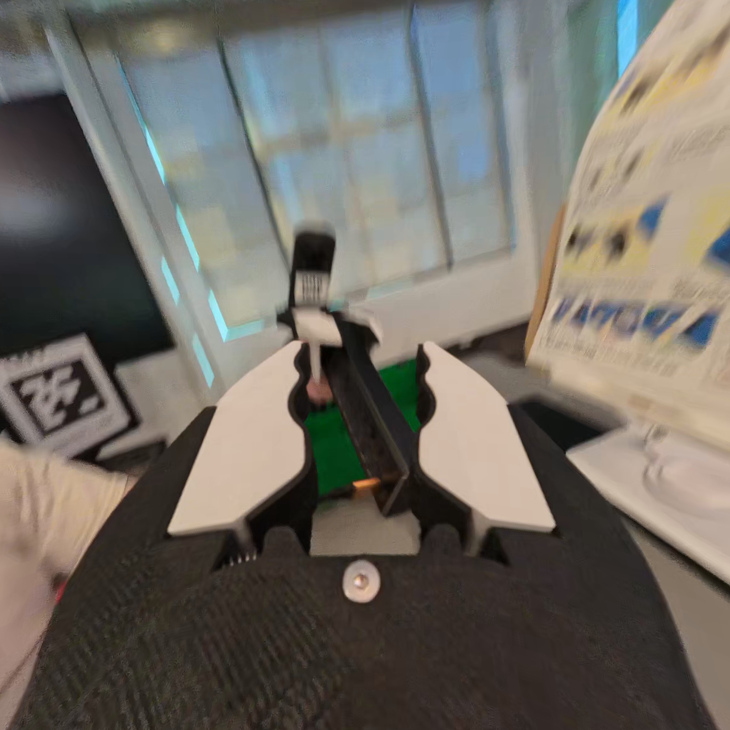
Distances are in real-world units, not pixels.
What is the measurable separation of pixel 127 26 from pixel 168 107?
0.447 metres

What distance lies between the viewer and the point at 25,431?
2.401ft

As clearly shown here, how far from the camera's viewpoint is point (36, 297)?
1233 mm

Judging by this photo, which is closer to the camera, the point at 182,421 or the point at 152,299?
the point at 152,299

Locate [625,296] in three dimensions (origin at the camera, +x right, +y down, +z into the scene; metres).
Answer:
(0.261, -0.069, 0.315)

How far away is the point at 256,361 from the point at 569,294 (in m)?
2.820

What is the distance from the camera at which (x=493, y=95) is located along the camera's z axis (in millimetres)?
2856

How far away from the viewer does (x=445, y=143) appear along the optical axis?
2869 mm

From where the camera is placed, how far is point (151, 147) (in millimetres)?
2403

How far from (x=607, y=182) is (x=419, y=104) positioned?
318.5 centimetres

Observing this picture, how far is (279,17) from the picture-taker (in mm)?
2331

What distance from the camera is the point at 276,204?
268.7cm

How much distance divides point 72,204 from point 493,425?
169.3cm

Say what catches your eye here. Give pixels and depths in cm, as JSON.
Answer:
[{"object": "printed instruction sheet", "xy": [659, 244], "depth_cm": 28.6}, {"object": "coded marker sign", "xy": [58, 395], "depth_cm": 78.5}, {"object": "green bin", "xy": [336, 444], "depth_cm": 45.7}]

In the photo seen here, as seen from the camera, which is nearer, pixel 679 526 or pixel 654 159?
pixel 654 159

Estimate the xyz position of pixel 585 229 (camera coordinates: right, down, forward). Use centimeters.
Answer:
(25.4, -15.5, 36.1)

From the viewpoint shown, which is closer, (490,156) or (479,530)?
(479,530)

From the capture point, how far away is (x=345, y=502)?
484 millimetres
